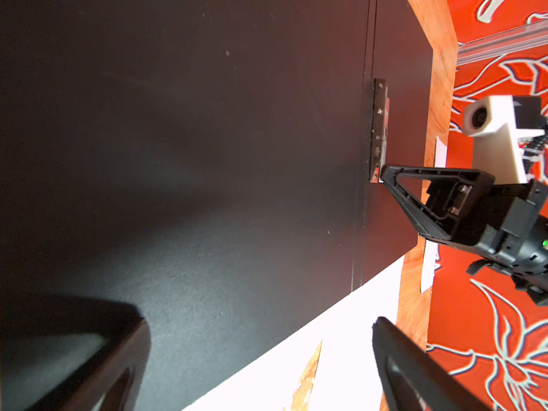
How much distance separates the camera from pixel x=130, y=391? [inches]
Approx. 3.2 inches

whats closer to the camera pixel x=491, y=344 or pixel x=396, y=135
Pixel x=396, y=135

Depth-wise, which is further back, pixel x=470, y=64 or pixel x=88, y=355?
Pixel x=470, y=64

